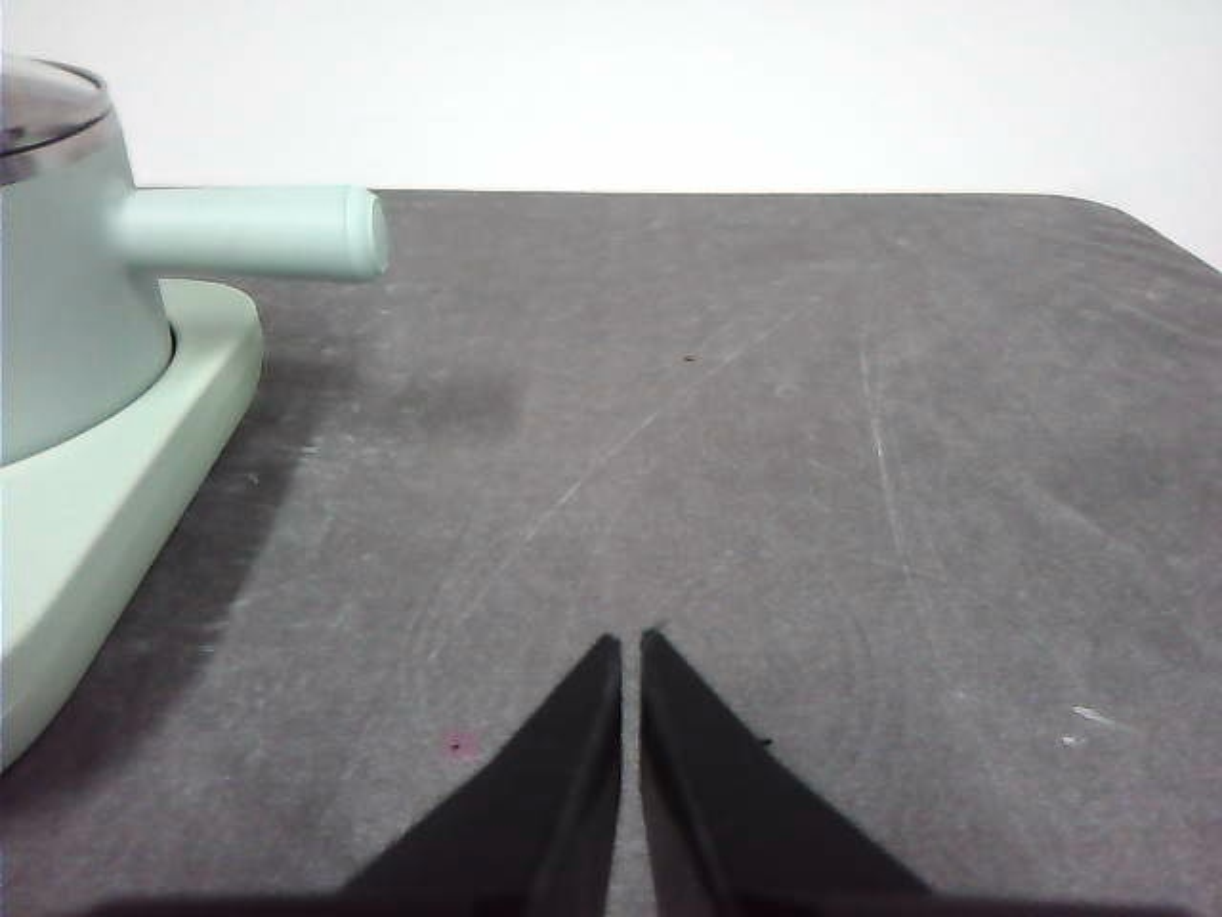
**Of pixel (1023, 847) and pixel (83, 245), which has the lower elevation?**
pixel (1023, 847)

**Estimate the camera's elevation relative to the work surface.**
about 211 millimetres

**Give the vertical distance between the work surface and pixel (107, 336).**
about 80 millimetres

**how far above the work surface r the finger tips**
about 118 millimetres

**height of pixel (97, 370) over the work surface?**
about 72 millimetres

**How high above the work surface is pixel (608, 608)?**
about 0 millimetres

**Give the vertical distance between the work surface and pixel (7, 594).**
about 56 millimetres

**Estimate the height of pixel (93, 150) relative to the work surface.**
about 135 millimetres

